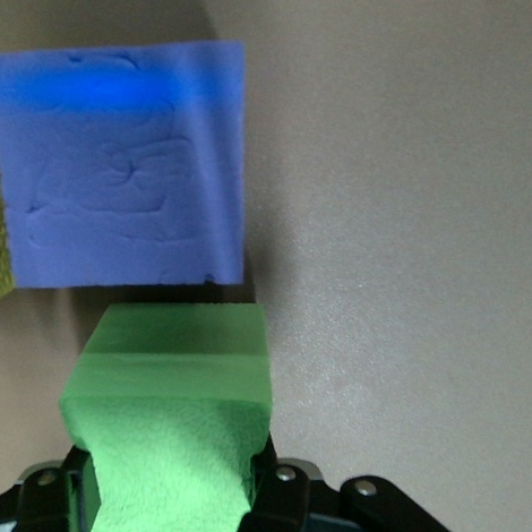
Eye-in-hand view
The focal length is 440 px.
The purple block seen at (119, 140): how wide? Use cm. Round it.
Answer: 6 cm.
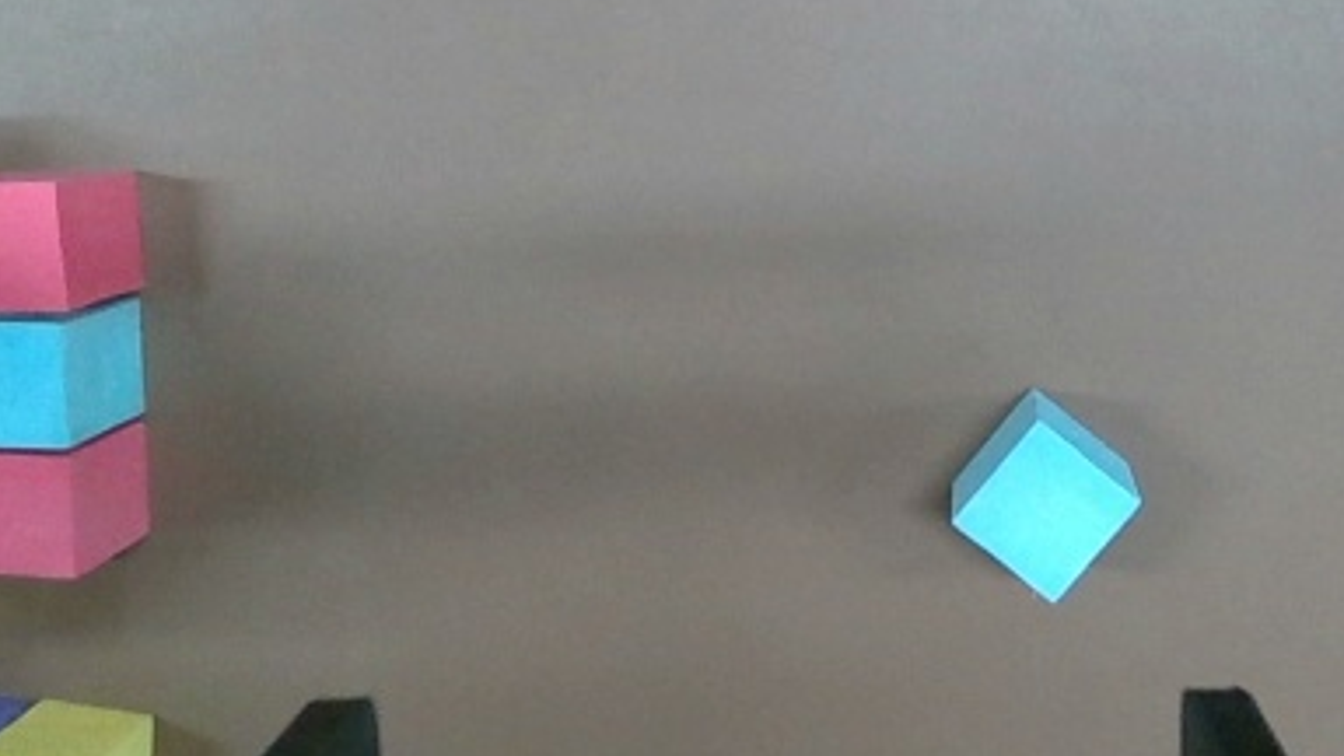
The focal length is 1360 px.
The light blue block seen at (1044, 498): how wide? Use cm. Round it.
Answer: 7 cm.
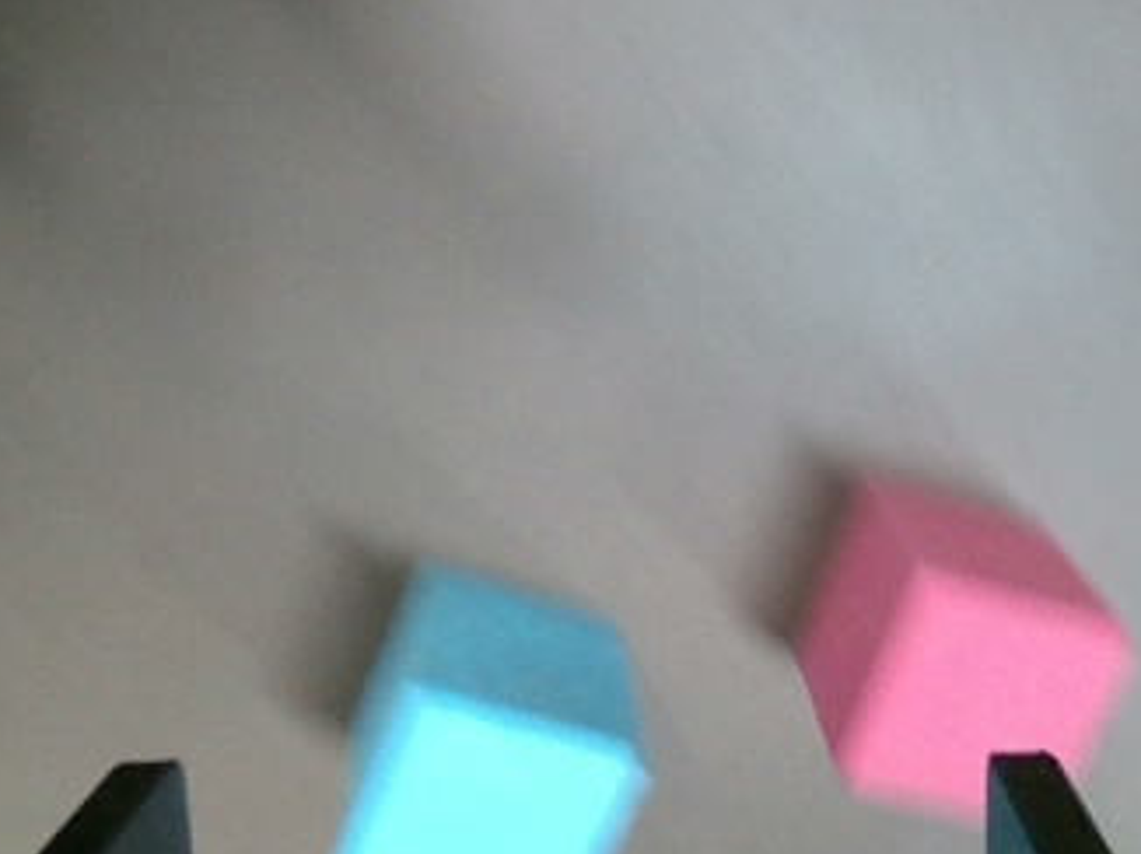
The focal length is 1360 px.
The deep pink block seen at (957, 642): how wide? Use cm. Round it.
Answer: 8 cm.
